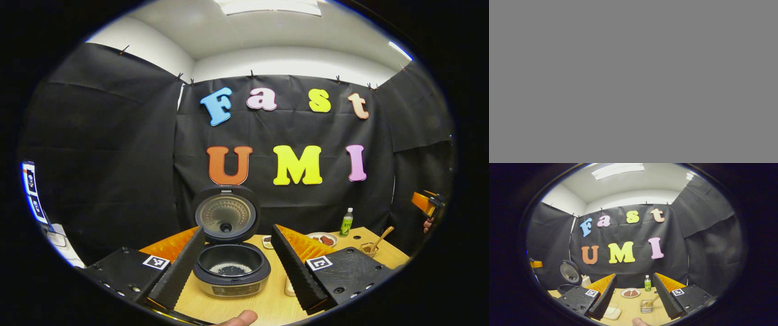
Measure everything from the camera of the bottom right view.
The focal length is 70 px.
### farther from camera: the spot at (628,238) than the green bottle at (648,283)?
Yes.

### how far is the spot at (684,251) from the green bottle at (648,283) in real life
65.3cm.

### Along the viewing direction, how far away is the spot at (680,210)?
77.2cm.

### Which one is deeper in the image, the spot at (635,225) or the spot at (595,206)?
The spot at (595,206).

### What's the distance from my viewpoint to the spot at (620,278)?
85.7cm.

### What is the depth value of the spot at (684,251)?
80.4cm.

